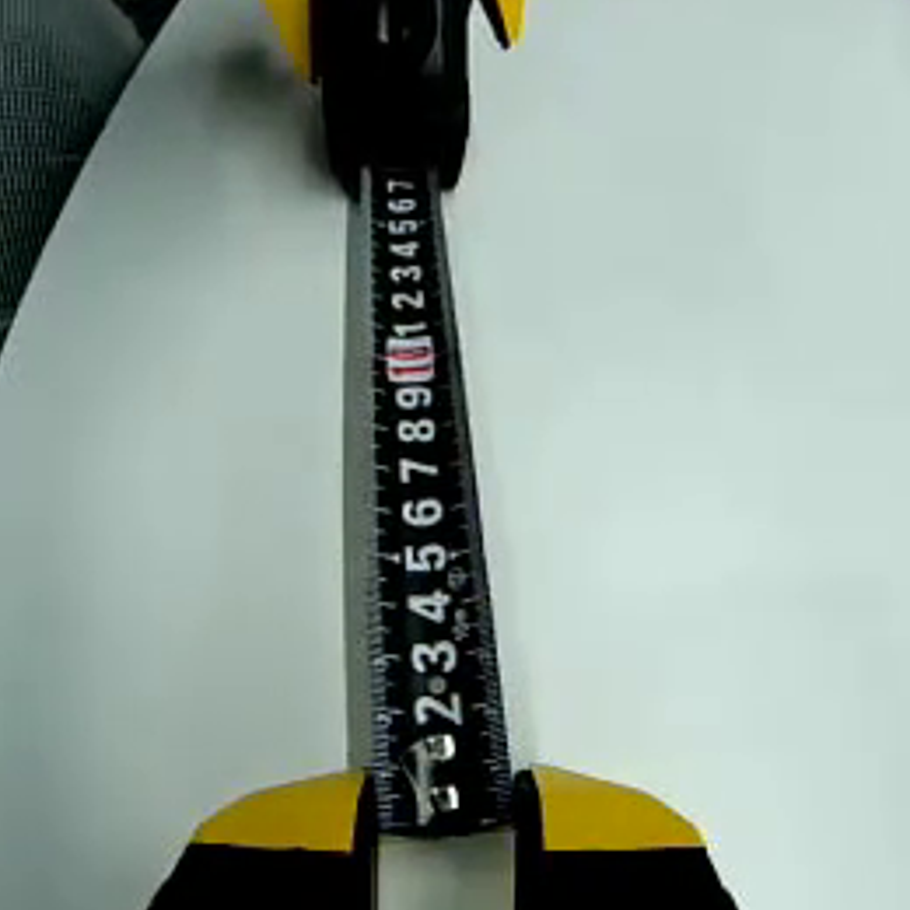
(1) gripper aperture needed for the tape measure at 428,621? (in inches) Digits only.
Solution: 1.0
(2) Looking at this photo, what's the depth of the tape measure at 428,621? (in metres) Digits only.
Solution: 0.131
